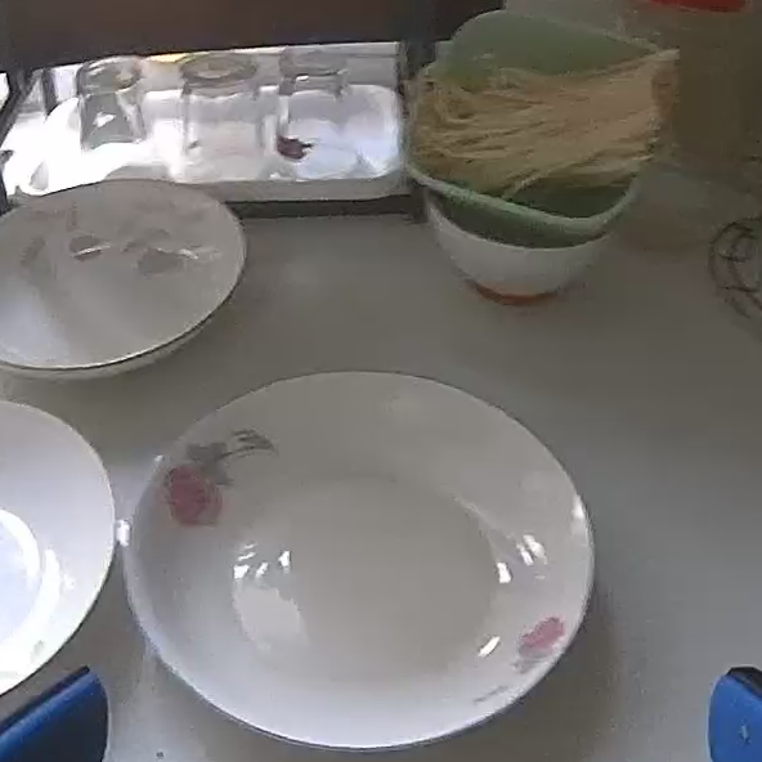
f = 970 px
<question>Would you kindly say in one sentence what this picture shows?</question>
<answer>The picture shows white dishes, clear glasses and a green container of pale strands on a light-coloured surface, with blue gripper tips at the lower edges.</answer>
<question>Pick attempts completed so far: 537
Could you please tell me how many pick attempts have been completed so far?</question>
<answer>So far, 537 pick attempts have been completed.</answer>
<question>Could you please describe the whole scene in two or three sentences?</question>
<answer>Several pale dishes sit on a light-coloured surface, including one in front decorated with pink flowers. Behind them, upside-down clear glasses stand on a white tray, and a green container holding pale, noodle-like strands rests on a white bowl. Blue gripper tips are visible at the lower corners.</answer>
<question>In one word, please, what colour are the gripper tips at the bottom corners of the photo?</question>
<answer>Blue</answer>
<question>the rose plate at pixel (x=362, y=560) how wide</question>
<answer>Maybe 20.3 cm.</answer>
